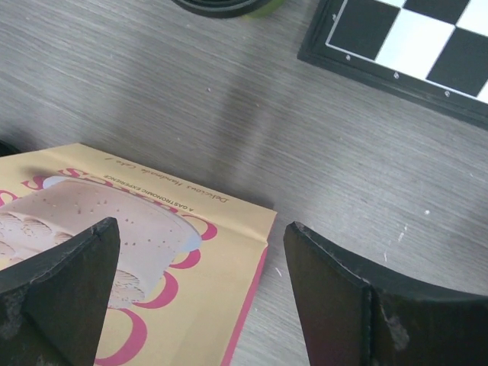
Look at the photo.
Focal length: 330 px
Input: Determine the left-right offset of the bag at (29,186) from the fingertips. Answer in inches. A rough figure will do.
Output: Left 5 in
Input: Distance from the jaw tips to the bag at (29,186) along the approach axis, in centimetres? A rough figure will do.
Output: 7 cm
